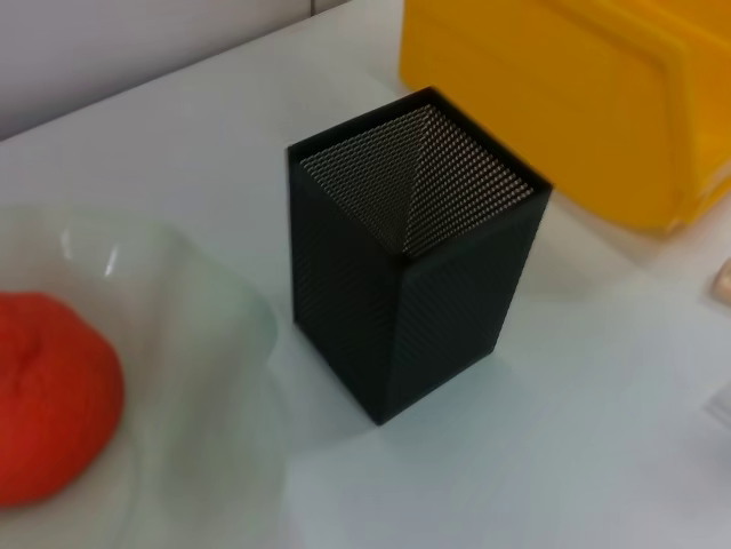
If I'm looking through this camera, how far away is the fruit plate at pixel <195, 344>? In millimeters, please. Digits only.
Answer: 307
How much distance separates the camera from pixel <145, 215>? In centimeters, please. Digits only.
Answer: 38.4
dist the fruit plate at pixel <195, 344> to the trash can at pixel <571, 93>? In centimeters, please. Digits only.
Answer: 22.7
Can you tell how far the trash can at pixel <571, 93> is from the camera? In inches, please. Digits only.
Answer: 14.3
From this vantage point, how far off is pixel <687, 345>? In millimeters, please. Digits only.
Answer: 349
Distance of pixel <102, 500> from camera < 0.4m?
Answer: yep
